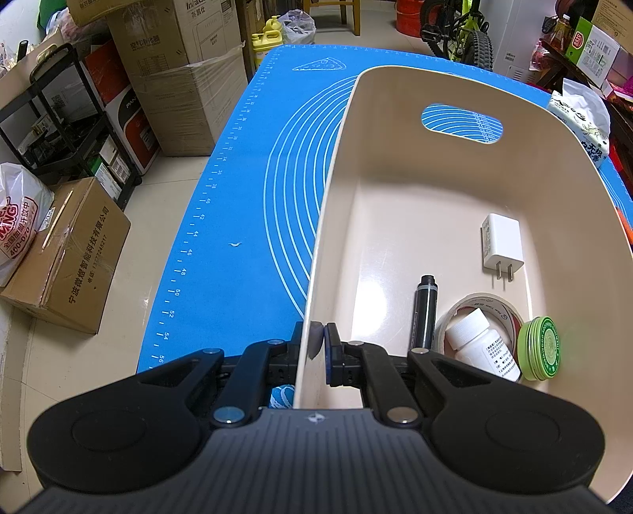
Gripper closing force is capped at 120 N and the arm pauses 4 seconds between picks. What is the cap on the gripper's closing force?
120 N
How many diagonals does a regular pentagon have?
Five
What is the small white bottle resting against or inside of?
A roll of tape
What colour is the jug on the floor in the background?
Yellow
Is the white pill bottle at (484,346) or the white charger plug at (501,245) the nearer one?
white pill bottle
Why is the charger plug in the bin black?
The charger plug in the bin is actually white, not black.
